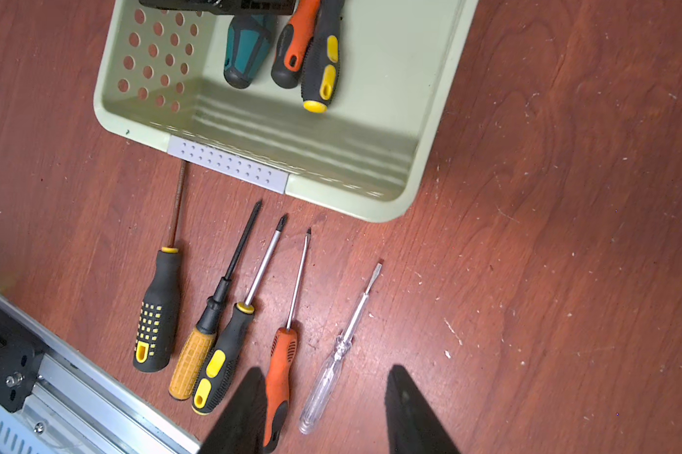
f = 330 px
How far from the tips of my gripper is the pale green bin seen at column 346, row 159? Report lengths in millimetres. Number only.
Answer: 174
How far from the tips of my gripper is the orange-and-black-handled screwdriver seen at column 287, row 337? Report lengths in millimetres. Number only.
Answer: 162
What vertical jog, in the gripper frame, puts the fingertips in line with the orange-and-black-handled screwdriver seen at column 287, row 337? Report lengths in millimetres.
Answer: 108 down
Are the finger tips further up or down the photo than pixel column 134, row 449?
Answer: up
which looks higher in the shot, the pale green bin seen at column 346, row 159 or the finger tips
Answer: the pale green bin seen at column 346, row 159
